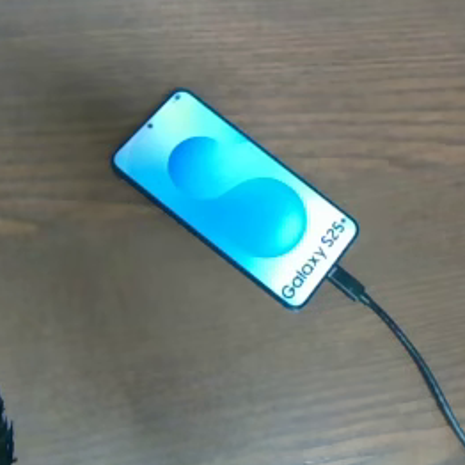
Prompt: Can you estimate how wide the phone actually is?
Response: 0.073 metres.

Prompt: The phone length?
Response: 0.153 metres.

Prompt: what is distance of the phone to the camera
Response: 0.376 metres.

